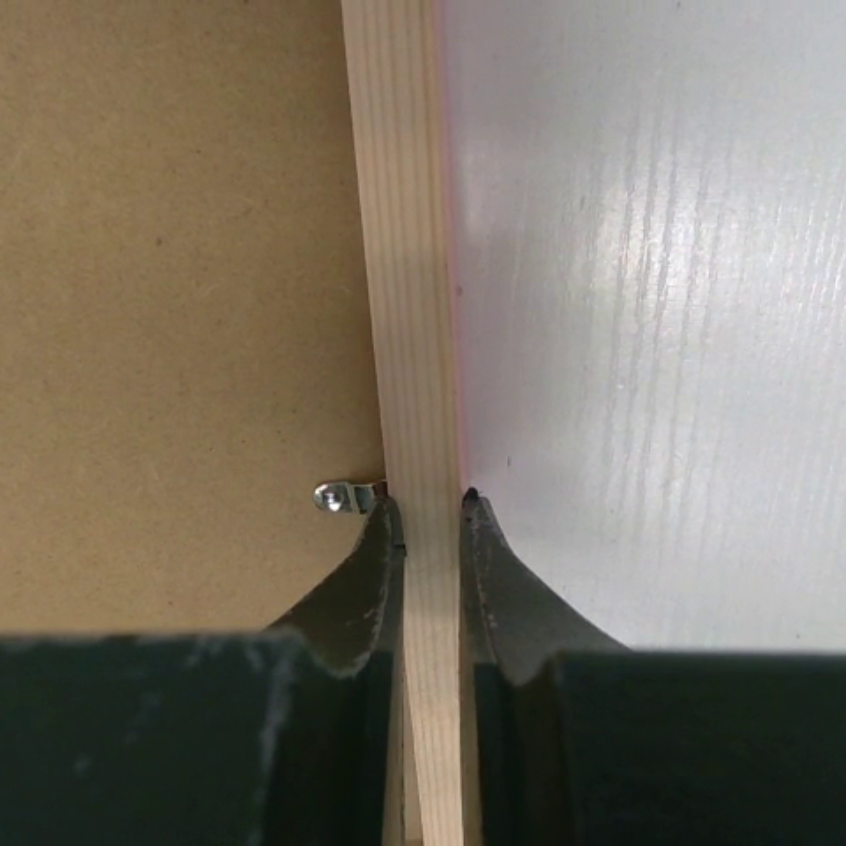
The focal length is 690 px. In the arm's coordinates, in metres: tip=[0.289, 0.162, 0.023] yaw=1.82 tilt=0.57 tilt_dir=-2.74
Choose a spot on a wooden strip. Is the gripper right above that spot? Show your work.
Wooden strip: at (390, 34)
Where the gripper would land: (438, 501)
Error right in the picture ≈ -0.006 m
Error up in the picture ≈ 0.094 m
Picture right, in the arm's axes = (cos(yaw), sin(yaw)) = (cos(1.82), sin(1.82)) = (-0.247, 0.969)
Picture up, in the arm's axes = (-sin(yaw), cos(yaw)) = (-0.969, -0.247)
Move = error right × picture right + error up × picture up = -0.006 × (-0.247, 0.969) + 0.094 × (-0.969, -0.247) = (-0.090, -0.029) m
Goal = tip + move = (0.289, 0.162) + (-0.090, -0.029) = (0.199, 0.133) m
Length of the move = √((-0.090)² + (-0.029)²) = 0.095 m
Lined up (within 0.02 m)? 0.095 ≥ 0.02, so no
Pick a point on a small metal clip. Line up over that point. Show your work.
Small metal clip: at (339, 497)
Where the gripper would land: (438, 501)
Error right in the picture ≈ -0.024 m
Error up in the picture ≈ 0.000 m
Picture right, in the arm's axes = (cos(yaw), sin(yaw)) = (cos(1.82), sin(1.82)) = (-0.247, 0.969)
Picture up, in the arm's axes = (-sin(yaw), cos(yaw)) = (-0.969, -0.247)
Move = error right × picture right + error up × picture up = -0.024 × (-0.247, 0.969) + 0.000 × (-0.969, -0.247) = (0.006, -0.023) m
Goal = tip + move = (0.289, 0.162) + (0.006, -0.023) = (0.295, 0.139) m
Length of the move = √(0.006² + (-0.023)²) = 0.024 m
Already lined up (within 0.02 m)? 0.024 ≥ 0.02, so no
